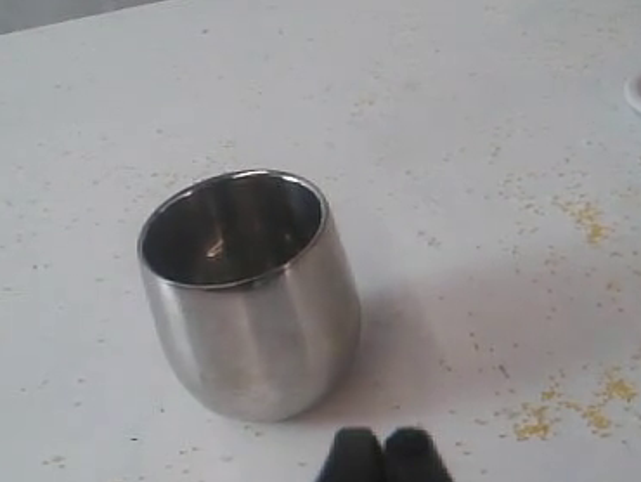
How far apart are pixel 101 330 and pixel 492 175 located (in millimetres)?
200

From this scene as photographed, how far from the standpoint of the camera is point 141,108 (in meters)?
0.544

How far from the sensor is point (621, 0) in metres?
0.555

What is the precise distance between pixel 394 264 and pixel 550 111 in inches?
5.81

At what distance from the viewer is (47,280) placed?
0.415m

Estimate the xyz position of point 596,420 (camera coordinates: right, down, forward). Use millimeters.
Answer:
(97, 63, 293)

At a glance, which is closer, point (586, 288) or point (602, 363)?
point (602, 363)

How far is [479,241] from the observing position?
1.255 feet

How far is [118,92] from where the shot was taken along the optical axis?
56.9 centimetres

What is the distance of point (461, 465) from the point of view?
28.9 cm

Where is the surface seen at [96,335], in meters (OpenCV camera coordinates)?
(-0.097, 0.041, 0.377)

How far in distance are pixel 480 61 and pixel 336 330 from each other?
27.8 cm

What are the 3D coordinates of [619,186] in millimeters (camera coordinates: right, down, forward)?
(141, -26, 398)

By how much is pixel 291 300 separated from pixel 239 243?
5.5 centimetres

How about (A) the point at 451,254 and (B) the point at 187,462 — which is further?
(A) the point at 451,254

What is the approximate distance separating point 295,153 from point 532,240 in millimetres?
151

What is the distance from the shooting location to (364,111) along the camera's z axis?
19.49 inches

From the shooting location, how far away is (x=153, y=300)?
11.31 inches

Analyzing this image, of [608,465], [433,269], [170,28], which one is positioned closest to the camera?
[608,465]

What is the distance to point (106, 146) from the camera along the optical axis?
0.512 metres

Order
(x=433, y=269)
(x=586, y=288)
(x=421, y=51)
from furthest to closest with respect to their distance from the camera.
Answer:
(x=421, y=51) > (x=433, y=269) > (x=586, y=288)

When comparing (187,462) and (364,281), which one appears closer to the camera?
(187,462)

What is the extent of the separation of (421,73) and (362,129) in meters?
0.069
